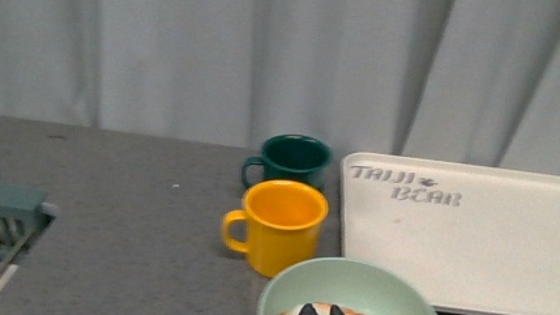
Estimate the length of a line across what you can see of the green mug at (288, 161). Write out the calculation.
Real size ≈ 8.8 cm
Opposite edges: (247, 160), (328, 163)
Apparent size = √((328 − 247)² + (163 − 160)²) = 81 px
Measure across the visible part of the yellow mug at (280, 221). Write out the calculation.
Real size ≈ 9.1 cm
Opposite edges: (248, 260), (311, 187)
Apparent size = √((311 − 248)² + (260 − 187)²) = 96 px
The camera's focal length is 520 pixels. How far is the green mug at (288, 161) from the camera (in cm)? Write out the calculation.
Distance = focal length × real size ÷ apparent size = 520 × 8.8 ÷ 81 = 56.5 cm
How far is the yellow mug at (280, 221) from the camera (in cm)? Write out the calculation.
Distance = focal length × real size ÷ apparent size = 520 × 9.1 ÷ 96 = 49.3 cm
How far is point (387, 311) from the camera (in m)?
0.42
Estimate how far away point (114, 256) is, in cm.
50.2
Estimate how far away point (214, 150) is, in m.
0.69
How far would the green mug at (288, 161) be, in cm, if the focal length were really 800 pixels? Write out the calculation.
Distance = focal length × real size ÷ apparent size = 800 × 8.8 ÷ 81 = 86.9 cm
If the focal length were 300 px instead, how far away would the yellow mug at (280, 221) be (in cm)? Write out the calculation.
Distance = focal length × real size ÷ apparent size = 300 × 9.1 ÷ 96 = 28.4 cm
